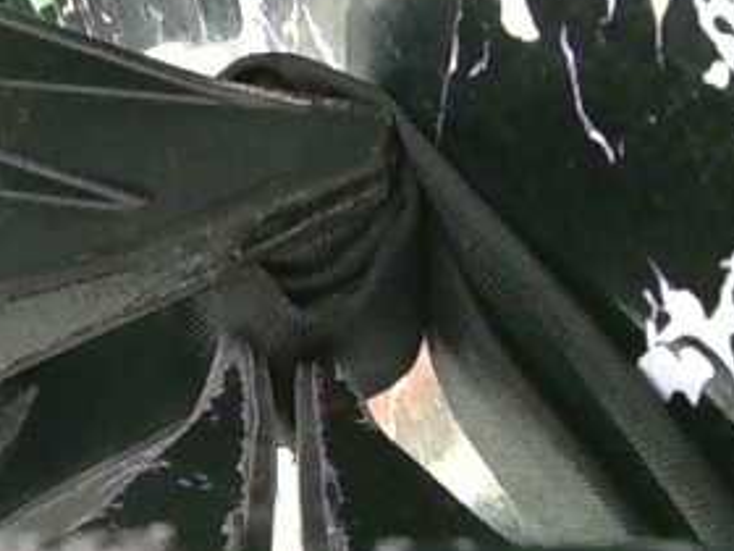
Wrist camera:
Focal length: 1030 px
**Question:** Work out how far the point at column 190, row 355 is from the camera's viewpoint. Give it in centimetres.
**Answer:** 15.2 centimetres.

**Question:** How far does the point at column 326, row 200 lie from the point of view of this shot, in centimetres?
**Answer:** 13.5 centimetres.

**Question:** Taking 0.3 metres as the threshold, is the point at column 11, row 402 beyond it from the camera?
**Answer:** no

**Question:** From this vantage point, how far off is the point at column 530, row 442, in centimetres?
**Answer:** Its depth is about 13.8 centimetres.

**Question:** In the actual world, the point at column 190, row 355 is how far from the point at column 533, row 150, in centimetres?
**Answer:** approx 6.3 centimetres

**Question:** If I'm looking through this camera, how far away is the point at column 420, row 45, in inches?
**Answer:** The camera is 5.1 inches from the point at column 420, row 45.

